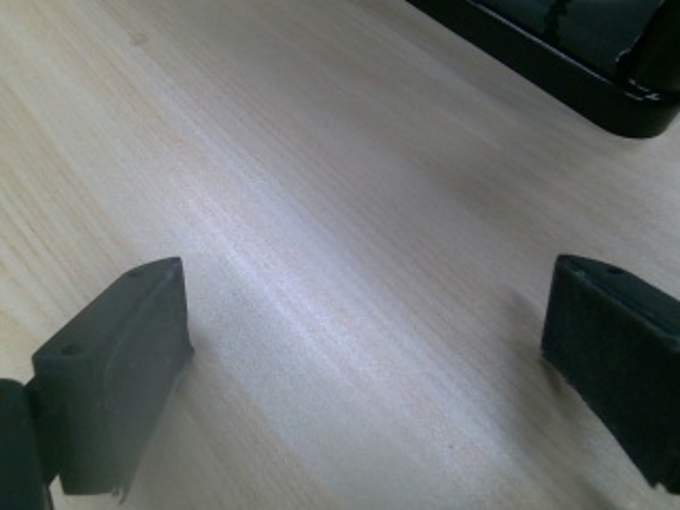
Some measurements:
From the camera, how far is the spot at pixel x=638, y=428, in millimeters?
69
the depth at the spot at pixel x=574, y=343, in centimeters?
8.2
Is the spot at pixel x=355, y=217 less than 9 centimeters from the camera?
no
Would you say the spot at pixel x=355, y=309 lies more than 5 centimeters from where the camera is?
yes
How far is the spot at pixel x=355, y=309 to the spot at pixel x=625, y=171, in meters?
0.084
